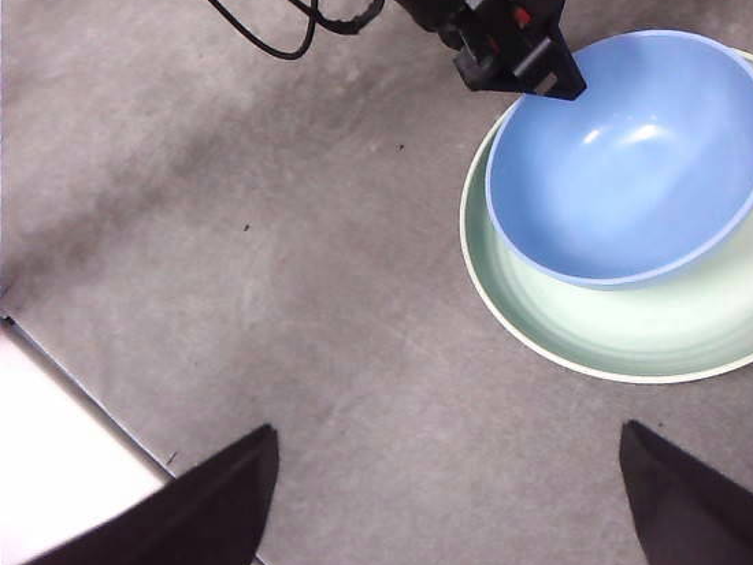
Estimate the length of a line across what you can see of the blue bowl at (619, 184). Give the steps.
True size ≈ 14.2 cm
Edge pixels: (519, 252), (748, 65)
Size in pixels = √((748 - 519)² + (252 - 65)²) = 296 px
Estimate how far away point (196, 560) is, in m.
0.09
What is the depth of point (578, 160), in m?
0.36
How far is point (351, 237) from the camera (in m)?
0.40
